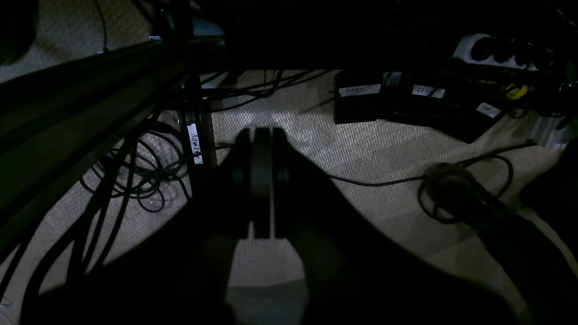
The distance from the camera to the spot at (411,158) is 30.4 inches.
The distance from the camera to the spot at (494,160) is 30.8 inches.
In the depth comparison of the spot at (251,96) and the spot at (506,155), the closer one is the spot at (251,96).
